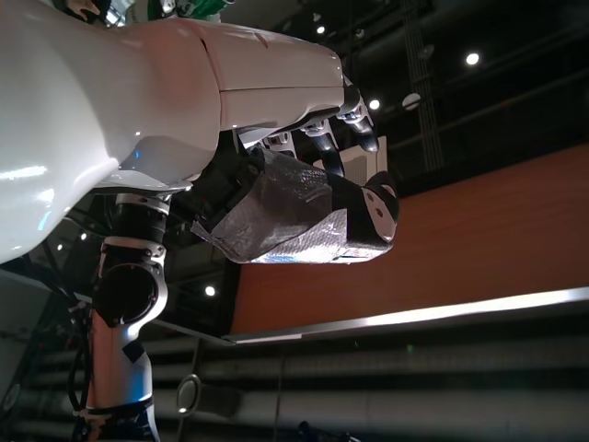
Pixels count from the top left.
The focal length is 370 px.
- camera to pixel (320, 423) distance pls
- 2.62m
